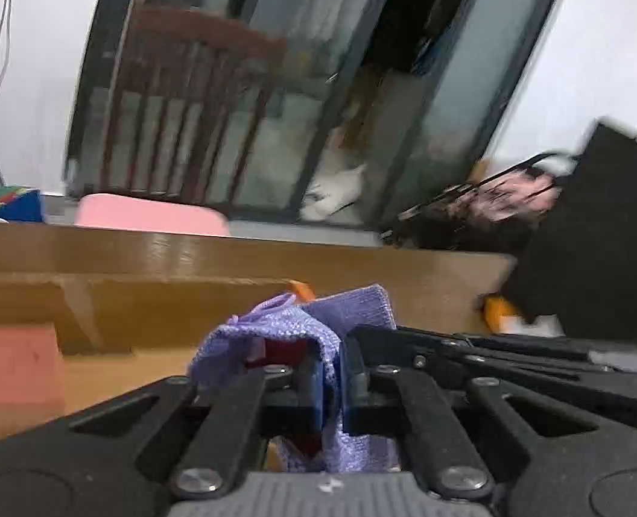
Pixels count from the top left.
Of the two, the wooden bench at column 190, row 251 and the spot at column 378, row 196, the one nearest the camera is the wooden bench at column 190, row 251.
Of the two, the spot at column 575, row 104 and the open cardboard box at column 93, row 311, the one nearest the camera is the open cardboard box at column 93, row 311.
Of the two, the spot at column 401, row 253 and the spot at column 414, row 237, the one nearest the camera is the spot at column 401, row 253.
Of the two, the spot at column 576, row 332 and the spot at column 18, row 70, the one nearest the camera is the spot at column 576, row 332.
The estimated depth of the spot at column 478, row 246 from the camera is 194 cm.
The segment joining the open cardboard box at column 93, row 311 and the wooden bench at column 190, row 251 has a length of 19 cm.
